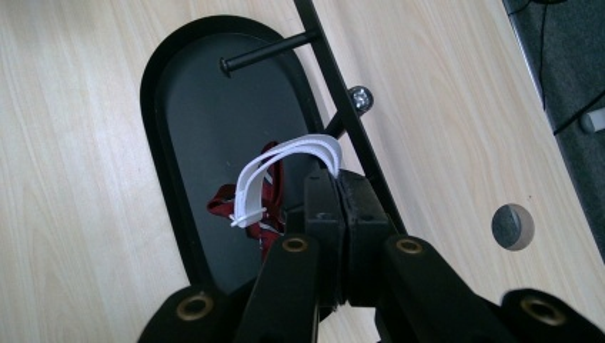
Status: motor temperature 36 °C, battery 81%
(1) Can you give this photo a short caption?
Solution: Gripper holding a white strap
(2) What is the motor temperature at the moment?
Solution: 36 °C
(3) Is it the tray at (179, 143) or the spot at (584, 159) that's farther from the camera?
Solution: The spot at (584, 159).
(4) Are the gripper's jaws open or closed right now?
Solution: Closed, on a white strap
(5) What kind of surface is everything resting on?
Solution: A light wood-grain tabletop
